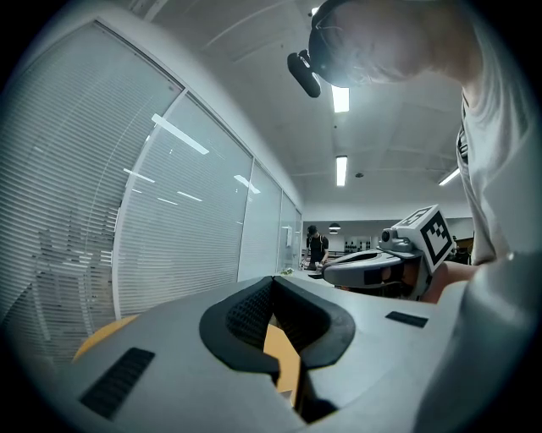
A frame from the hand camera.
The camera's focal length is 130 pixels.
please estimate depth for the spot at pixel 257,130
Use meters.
1.851 m
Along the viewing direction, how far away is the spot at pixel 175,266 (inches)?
29.7 in
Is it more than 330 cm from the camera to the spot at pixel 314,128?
no
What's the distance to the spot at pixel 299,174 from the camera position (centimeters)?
371.1 cm
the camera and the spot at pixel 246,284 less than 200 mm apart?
yes
